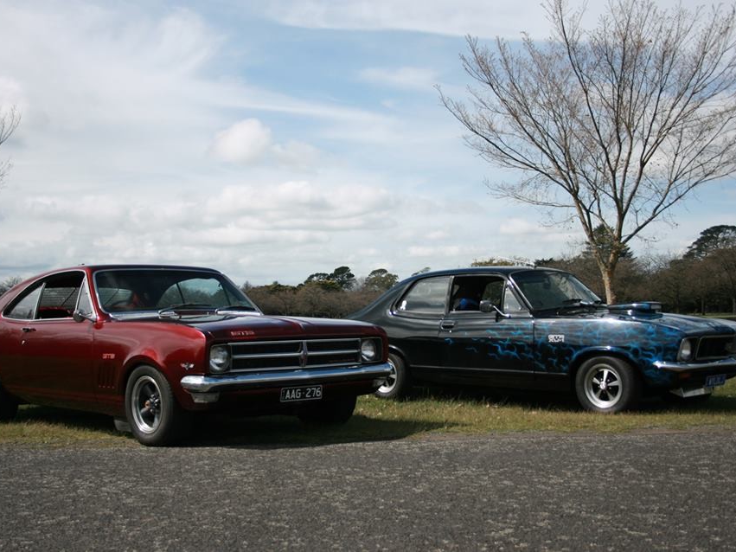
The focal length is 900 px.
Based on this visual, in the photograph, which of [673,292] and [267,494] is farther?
[673,292]

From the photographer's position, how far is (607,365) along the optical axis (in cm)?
951

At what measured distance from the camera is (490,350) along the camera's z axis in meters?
10.5

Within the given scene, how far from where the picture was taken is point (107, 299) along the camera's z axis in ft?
27.4

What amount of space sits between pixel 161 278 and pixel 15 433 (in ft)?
6.39

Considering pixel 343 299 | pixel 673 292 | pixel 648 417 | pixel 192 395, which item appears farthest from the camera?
pixel 673 292

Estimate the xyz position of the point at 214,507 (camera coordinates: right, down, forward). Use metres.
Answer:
(-0.85, 1.27, 4.96)

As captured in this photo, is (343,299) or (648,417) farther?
(343,299)

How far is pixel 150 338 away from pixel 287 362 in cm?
114

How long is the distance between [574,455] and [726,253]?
223ft

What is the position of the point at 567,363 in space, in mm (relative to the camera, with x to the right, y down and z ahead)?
(2165, 952, 9820)

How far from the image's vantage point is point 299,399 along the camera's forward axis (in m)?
7.54

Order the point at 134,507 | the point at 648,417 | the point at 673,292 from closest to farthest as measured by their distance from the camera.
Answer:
the point at 134,507
the point at 648,417
the point at 673,292

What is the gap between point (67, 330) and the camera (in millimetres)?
8379

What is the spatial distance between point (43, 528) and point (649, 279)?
55459mm

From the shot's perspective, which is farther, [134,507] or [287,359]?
[287,359]

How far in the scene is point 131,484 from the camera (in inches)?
221

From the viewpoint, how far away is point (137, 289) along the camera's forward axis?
8531mm

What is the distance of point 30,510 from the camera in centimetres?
496

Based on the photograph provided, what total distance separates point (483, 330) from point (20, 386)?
16.7ft

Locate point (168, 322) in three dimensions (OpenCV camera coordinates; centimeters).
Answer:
(-168, 39, 761)

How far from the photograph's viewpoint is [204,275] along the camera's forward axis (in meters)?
9.11

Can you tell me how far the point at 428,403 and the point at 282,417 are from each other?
2077 mm
